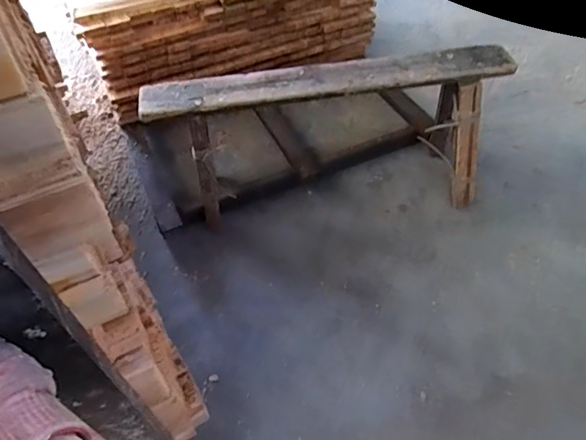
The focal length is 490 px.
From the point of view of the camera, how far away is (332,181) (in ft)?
5.290

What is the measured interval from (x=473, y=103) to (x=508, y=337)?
2.083ft

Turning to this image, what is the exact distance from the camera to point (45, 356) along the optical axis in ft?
1.338

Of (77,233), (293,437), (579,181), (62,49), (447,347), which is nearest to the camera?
(77,233)

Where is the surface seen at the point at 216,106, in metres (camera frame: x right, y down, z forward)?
(-0.191, -0.284, 1.216)

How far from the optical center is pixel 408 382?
1.174m

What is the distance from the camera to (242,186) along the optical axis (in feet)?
5.272

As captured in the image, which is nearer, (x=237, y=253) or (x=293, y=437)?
(x=293, y=437)

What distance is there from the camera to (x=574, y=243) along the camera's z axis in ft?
4.806

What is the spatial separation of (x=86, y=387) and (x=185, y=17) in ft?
4.338

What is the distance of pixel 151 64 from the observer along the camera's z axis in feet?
5.083

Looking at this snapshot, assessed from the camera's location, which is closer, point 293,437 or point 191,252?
point 293,437

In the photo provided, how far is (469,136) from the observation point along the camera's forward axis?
4.587 ft

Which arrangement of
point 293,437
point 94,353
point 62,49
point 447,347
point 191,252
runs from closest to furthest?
point 94,353, point 293,437, point 447,347, point 191,252, point 62,49

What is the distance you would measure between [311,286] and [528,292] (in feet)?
1.989

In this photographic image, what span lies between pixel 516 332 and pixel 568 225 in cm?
45.7

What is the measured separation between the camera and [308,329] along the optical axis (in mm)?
1267

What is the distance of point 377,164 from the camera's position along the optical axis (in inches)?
65.10

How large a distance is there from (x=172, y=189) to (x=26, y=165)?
114.5cm

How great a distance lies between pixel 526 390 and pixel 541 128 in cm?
110.4

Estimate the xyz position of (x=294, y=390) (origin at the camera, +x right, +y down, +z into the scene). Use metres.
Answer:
(0.005, 0.413, 1.175)

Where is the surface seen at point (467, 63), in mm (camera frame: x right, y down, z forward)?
(469, -420, 1302)

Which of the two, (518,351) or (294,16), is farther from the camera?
(294,16)
